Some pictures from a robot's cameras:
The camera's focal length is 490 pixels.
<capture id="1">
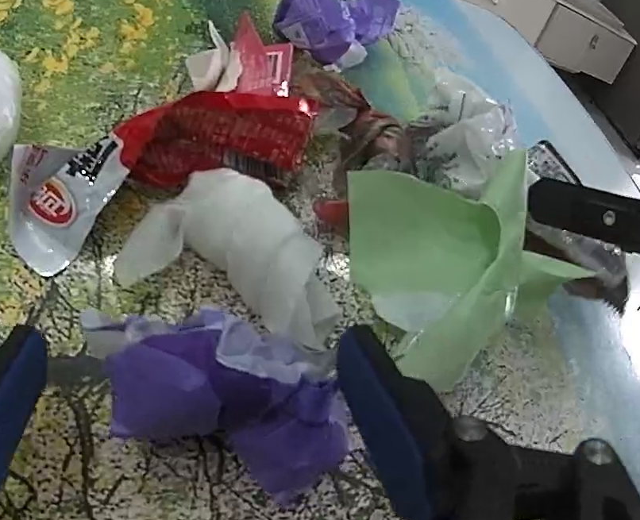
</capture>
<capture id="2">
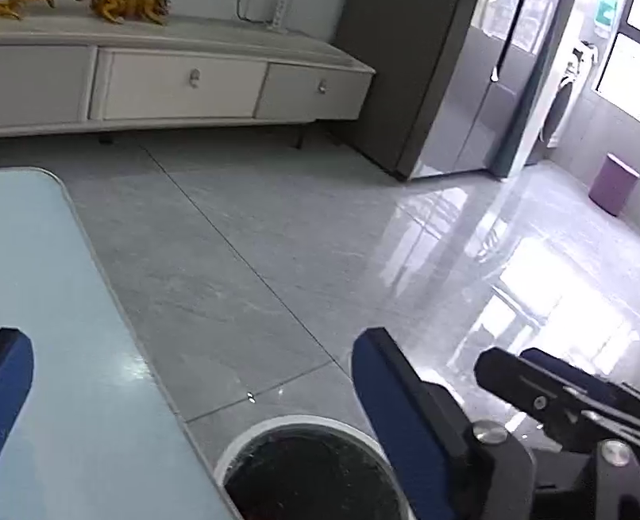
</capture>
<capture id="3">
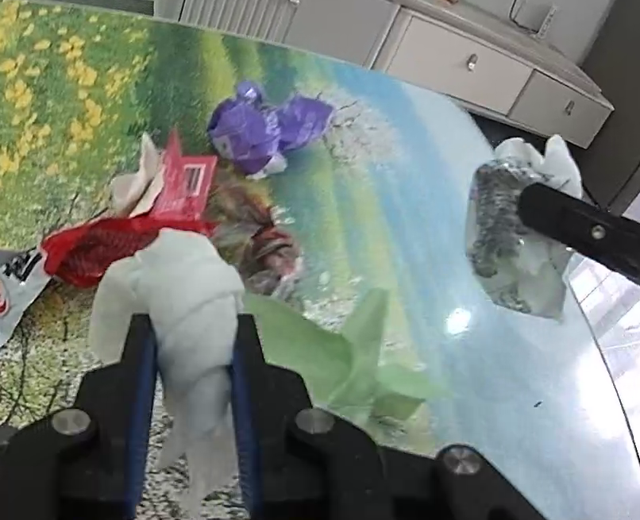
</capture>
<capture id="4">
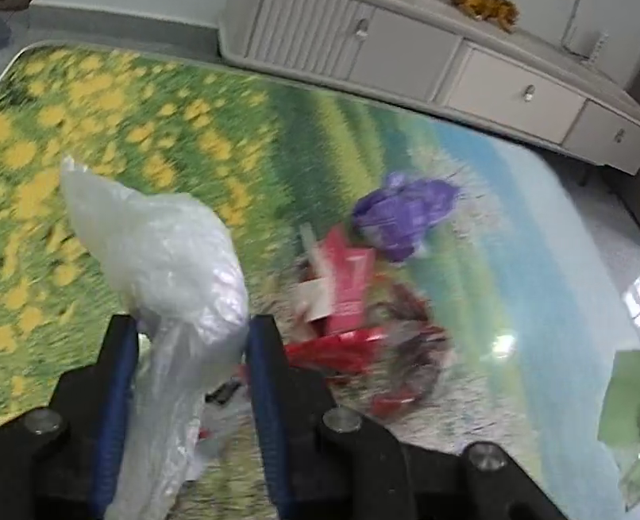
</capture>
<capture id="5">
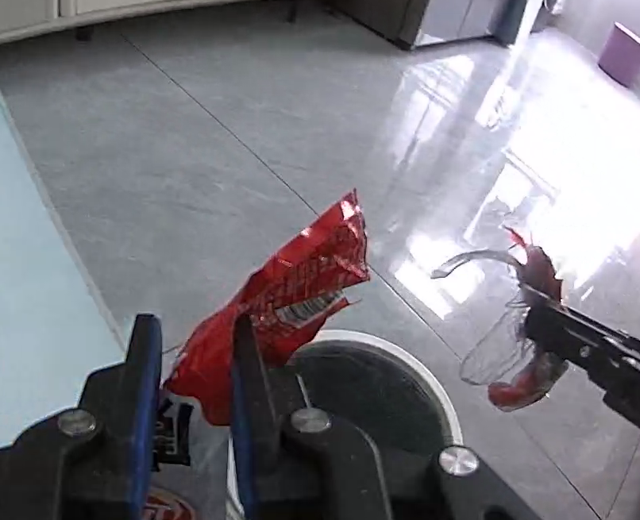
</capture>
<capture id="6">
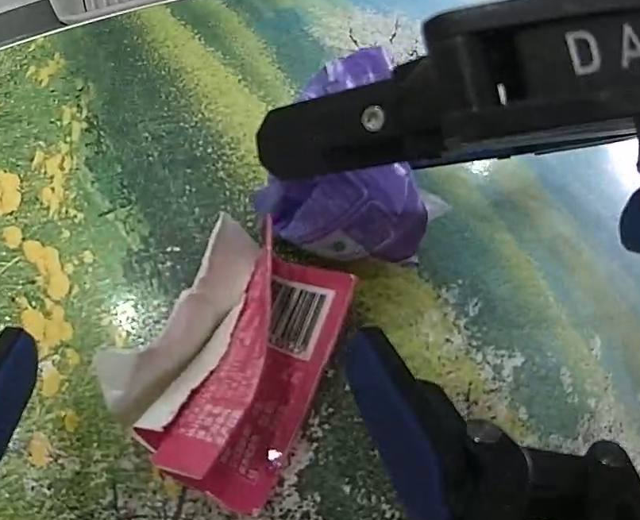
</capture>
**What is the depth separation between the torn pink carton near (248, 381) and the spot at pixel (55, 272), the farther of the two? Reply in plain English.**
The spot at pixel (55, 272) is more remote from the camera than the torn pink carton near (248, 381) by 1.6 in.

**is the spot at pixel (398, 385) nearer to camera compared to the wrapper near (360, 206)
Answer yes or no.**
Yes

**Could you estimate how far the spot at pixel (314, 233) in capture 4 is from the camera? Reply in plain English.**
Seen from the camera, the spot at pixel (314, 233) in capture 4 lies at a depth of 12.6 in.

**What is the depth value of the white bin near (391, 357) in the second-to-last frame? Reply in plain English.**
The white bin near (391, 357) in the second-to-last frame is at a depth of 20.3 in.

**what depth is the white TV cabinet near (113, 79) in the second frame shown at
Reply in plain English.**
The distance from the camera to the white TV cabinet near (113, 79) in the second frame shown is 46.9 in.

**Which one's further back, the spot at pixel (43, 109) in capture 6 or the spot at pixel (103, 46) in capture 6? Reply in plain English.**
Of the spot at pixel (43, 109) in capture 6 and the spot at pixel (103, 46) in capture 6, the one with the larger depth is the spot at pixel (103, 46) in capture 6.

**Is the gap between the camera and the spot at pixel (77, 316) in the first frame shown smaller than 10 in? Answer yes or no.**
Yes

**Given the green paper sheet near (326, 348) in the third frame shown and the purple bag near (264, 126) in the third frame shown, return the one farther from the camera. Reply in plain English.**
Between the green paper sheet near (326, 348) in the third frame shown and the purple bag near (264, 126) in the third frame shown, the one lying at greater depth is the purple bag.

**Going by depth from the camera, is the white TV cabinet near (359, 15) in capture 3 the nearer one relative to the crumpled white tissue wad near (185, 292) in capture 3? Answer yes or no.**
No

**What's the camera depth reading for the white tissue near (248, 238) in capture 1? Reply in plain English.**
The photo places the white tissue near (248, 238) in capture 1 at a depth of 5.5 in.

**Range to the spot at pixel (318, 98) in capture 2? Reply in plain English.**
The spot at pixel (318, 98) in capture 2 appears at a camera distance of 70.8 in.

